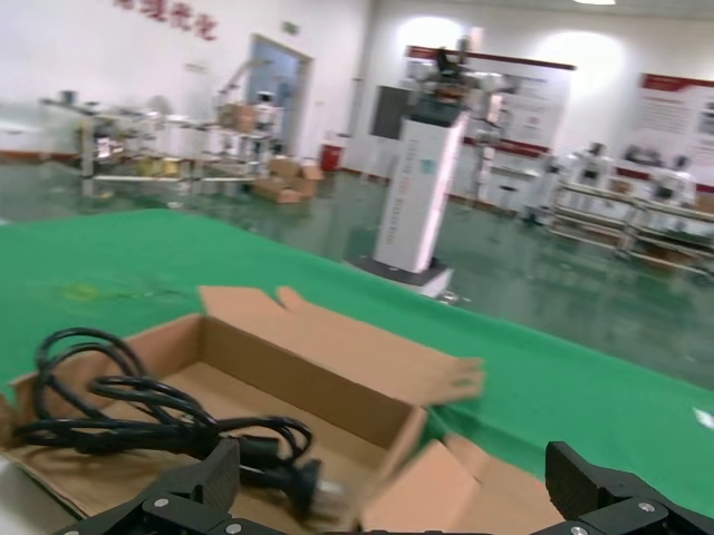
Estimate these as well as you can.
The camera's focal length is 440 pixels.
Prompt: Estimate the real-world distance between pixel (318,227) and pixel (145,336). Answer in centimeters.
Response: Around 386.6 centimeters.

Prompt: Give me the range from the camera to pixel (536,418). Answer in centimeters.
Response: 47.4 centimeters, roughly.

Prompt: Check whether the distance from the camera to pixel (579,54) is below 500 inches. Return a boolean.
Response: True

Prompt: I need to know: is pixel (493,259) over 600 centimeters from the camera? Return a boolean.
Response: False

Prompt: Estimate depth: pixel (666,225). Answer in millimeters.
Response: The depth is 5307 millimeters.

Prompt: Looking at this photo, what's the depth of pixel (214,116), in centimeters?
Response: I'd estimate 532.3 centimeters.

